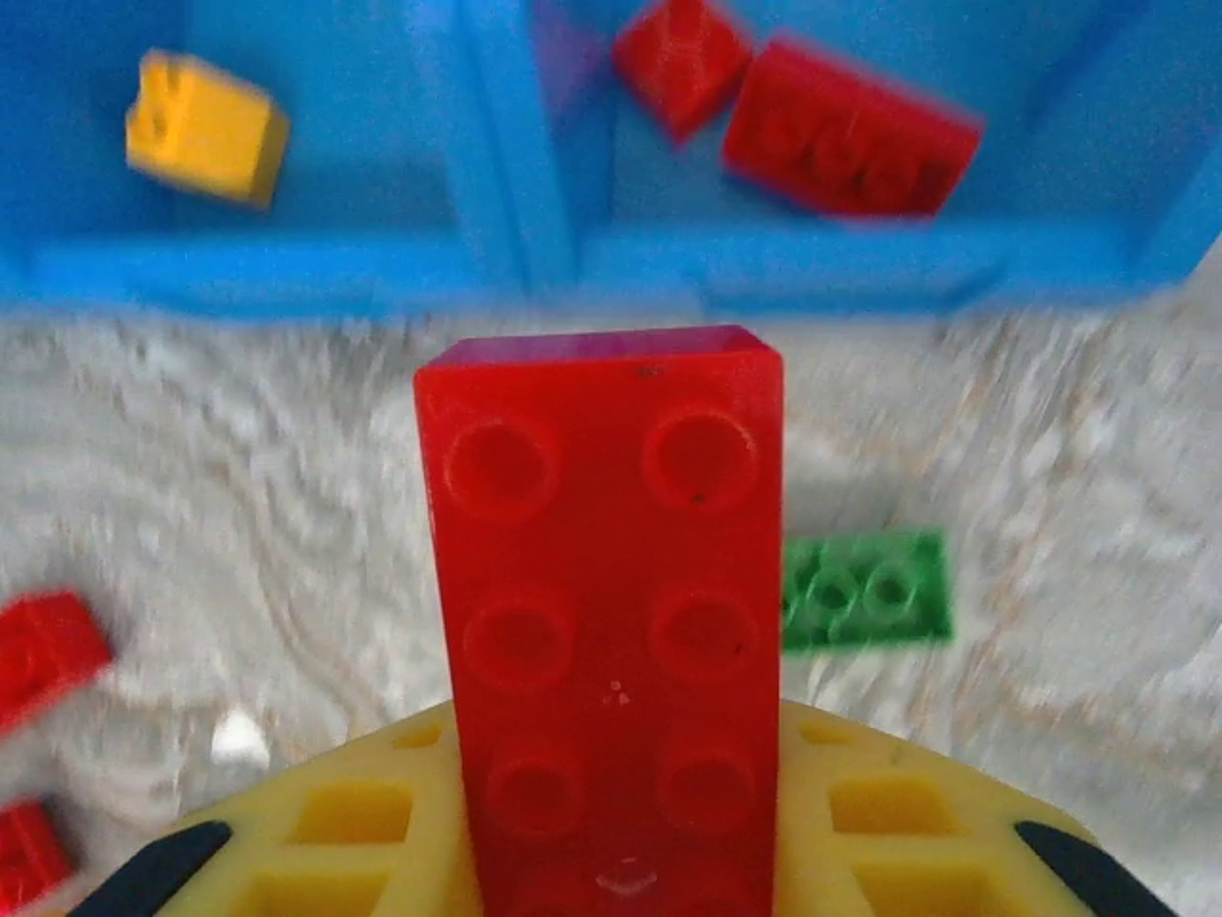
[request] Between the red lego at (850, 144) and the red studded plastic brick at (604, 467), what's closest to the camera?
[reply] The red studded plastic brick
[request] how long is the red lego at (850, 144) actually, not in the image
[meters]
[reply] 0.064 meters
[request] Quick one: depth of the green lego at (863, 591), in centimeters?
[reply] 20.6 centimeters
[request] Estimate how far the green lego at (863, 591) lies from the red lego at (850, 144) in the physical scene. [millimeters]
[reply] 124 millimeters
